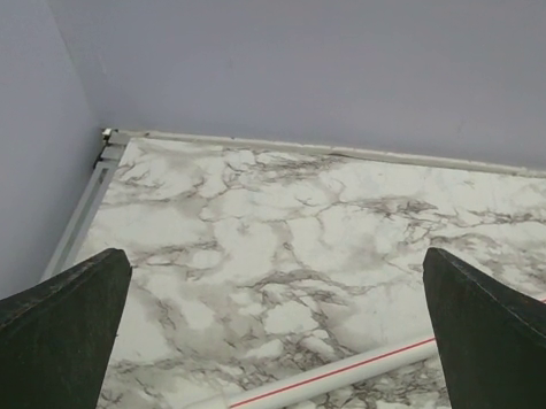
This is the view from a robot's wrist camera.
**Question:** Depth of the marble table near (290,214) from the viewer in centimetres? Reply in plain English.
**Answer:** The marble table near (290,214) has a depth from the camera of 63.8 cm.

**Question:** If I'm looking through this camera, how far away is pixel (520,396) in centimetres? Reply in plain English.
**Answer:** The z-distance from the camera to pixel (520,396) is 8.6 cm.

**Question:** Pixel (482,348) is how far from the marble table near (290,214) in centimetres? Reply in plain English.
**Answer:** The segment joining the marble table near (290,214) and pixel (482,348) has a length of 53.6 cm.

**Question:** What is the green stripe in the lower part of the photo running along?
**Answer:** A white bar, but the stripe is red.

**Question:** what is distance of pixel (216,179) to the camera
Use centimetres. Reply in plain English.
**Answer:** The distance from the camera to pixel (216,179) is 67.6 cm.

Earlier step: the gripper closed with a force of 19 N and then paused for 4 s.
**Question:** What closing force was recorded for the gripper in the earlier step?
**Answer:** The gripper closed with a force of 19 N.

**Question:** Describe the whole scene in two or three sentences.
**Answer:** A white surface with grey marble-like veining is bordered by plain bluish-grey walls at the back and left, with a metal rail along the left edge. A long white bar with a red stripe lies across the lower part of the surface. Two black gripper fingers reach in from the lower left and lower right.

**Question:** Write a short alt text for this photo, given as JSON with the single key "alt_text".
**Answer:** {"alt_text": "Black gripper fingers over a marble-patterned surface with a red-striped white bar"}

